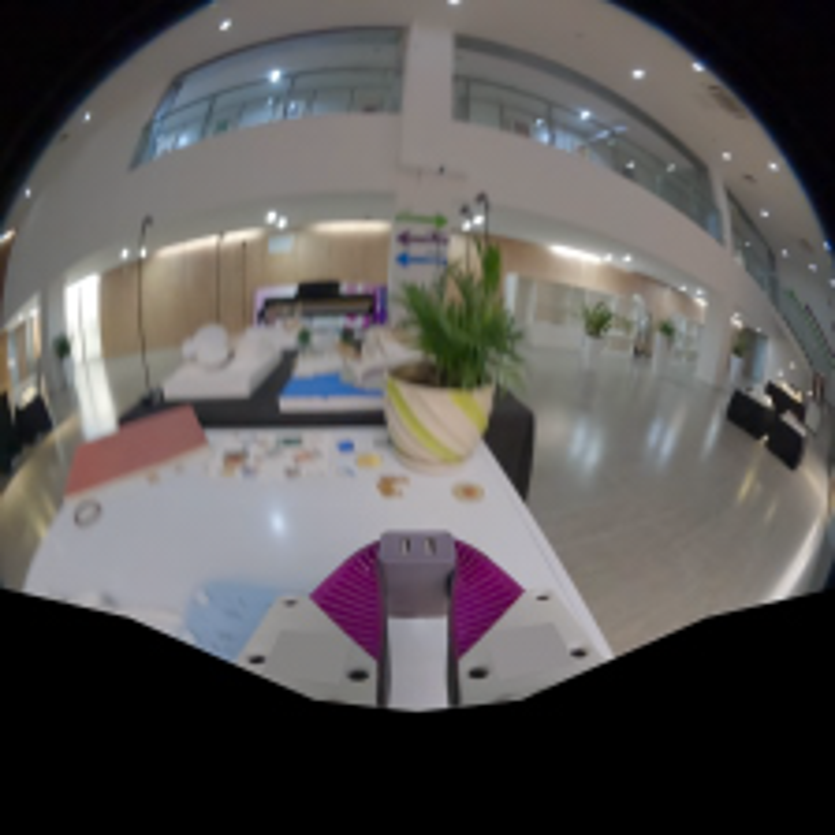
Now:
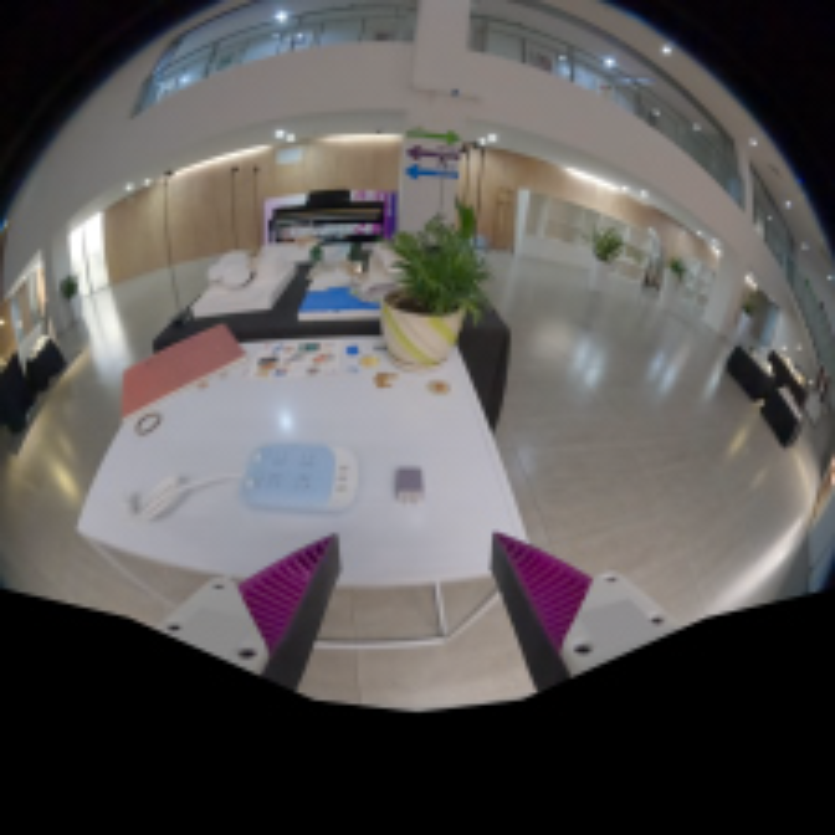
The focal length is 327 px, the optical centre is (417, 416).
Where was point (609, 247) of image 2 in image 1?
[600, 322]
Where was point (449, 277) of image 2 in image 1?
[477, 336]
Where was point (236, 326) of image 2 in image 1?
[206, 410]
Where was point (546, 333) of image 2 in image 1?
[544, 422]
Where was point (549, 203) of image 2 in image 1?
[536, 285]
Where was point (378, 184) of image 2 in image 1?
[367, 277]
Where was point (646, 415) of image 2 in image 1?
[662, 487]
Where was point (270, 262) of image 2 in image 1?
[251, 343]
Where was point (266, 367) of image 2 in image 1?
[232, 464]
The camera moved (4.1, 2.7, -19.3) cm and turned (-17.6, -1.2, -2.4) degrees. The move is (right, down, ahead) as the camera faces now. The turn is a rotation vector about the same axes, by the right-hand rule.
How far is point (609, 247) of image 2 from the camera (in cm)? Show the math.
Same point in image 1: (600, 322)
Lens distortion: too large to triangulate
Estimated depth: about 376.5 cm
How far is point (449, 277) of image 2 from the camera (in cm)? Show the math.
Same point in image 1: (477, 336)
Lens distortion: too large to triangulate
Estimated depth: about 58.2 cm
